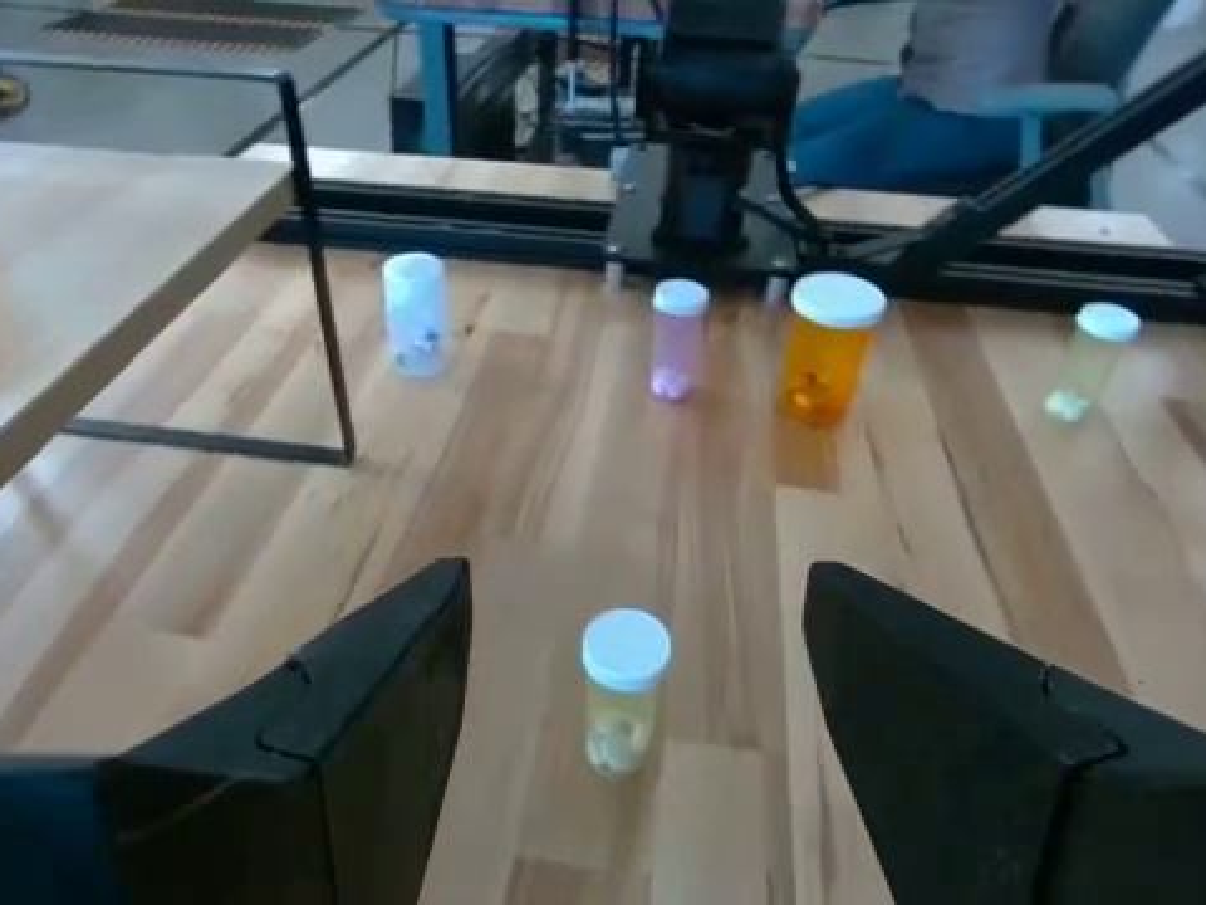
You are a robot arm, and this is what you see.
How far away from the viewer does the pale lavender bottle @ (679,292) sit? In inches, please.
about 16.3 in

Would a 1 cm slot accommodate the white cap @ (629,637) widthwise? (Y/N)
N

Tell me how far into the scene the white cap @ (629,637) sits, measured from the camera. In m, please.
about 0.248 m

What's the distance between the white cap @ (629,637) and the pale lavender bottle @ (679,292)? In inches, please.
about 8.7 in

